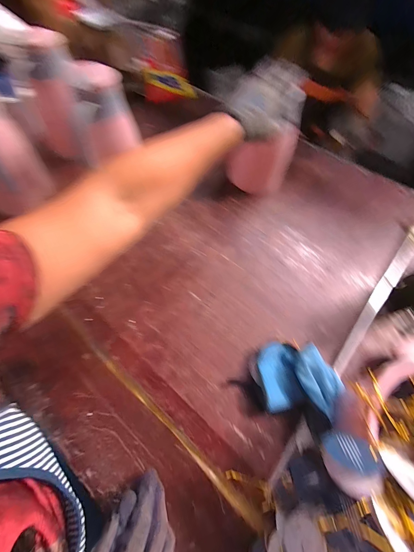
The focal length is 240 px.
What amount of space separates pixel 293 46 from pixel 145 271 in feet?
4.359

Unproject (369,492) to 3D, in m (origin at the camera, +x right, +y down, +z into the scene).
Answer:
(0.159, 0.211, 0.254)

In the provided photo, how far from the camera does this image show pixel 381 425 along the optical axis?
0.973 ft

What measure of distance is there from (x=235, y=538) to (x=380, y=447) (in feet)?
0.743

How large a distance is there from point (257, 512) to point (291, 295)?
0.348 m

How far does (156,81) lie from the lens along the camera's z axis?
0.823 m

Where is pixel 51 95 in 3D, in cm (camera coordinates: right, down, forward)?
(-67.1, -77.8, 94.6)

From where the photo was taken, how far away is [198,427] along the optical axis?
1.282 feet

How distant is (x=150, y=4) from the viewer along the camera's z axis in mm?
1381

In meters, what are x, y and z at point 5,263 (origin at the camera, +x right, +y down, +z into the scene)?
(-0.164, -0.011, 0.185)

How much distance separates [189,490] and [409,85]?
2.375 meters

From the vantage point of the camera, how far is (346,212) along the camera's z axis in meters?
0.635

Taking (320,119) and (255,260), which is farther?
(320,119)

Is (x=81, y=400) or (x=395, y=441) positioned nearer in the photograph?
(x=395, y=441)

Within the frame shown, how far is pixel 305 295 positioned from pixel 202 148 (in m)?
0.366

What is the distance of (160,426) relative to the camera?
1.262 ft

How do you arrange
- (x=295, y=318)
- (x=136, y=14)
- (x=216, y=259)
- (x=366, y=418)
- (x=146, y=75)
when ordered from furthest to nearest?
(x=136, y=14) > (x=146, y=75) > (x=216, y=259) > (x=295, y=318) > (x=366, y=418)

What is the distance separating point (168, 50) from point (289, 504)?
4.241 feet

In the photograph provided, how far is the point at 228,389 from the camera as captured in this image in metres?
0.416

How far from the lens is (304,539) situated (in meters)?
0.331

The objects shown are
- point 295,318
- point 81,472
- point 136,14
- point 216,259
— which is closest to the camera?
point 81,472

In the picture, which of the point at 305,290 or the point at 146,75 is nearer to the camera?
the point at 305,290

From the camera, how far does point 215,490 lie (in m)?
0.358
